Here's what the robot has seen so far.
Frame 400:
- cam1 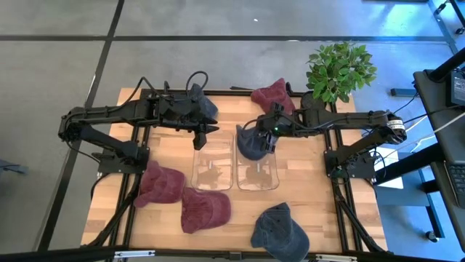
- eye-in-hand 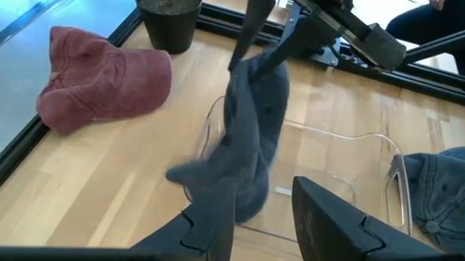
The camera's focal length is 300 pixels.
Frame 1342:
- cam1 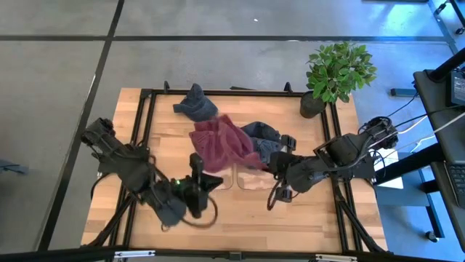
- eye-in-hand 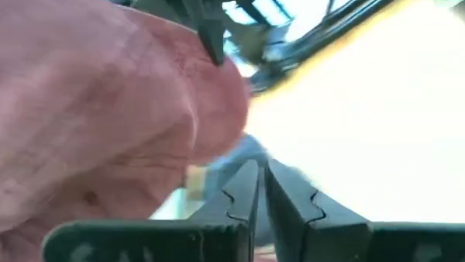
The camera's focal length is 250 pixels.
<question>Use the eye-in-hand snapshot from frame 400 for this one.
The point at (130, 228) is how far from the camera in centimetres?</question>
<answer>Roughly 39.1 centimetres from the viewpoint.</answer>
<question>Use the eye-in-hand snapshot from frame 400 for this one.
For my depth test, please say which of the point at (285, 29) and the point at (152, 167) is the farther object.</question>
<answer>The point at (285, 29) lies farther out.</answer>
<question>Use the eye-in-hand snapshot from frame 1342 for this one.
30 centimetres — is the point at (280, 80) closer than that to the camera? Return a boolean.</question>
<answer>false</answer>
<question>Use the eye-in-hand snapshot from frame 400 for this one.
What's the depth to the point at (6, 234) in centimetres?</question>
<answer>Depth: 36.6 centimetres.</answer>
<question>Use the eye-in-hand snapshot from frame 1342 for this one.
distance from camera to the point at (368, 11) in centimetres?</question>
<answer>55.6 centimetres or so.</answer>
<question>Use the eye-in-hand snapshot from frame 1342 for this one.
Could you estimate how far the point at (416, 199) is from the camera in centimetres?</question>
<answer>I'd estimate 35.3 centimetres.</answer>
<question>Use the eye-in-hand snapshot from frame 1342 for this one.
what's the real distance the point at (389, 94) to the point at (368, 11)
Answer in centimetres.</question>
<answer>Roughly 23.1 centimetres in a straight line.</answer>
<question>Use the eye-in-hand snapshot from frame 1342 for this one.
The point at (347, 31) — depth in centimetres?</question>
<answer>59.3 centimetres.</answer>
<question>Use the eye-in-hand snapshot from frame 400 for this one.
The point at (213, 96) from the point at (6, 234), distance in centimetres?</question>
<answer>Around 36.8 centimetres, point to point.</answer>
